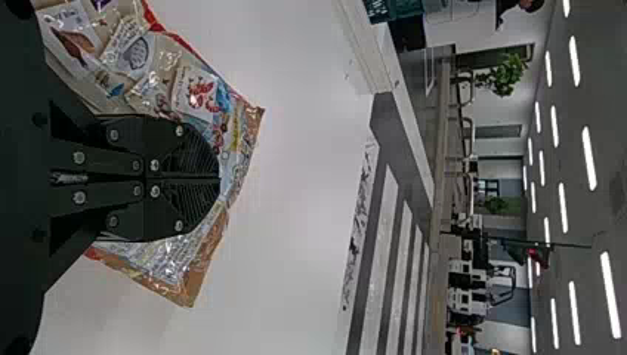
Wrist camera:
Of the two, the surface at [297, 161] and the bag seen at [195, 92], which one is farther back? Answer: The surface at [297, 161]
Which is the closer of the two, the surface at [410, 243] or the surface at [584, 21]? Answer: The surface at [410, 243]
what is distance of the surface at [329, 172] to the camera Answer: 0.50 m
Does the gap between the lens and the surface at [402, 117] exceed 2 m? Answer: Yep
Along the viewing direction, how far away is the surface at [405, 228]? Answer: 4.34 m
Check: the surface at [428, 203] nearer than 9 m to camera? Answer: Yep
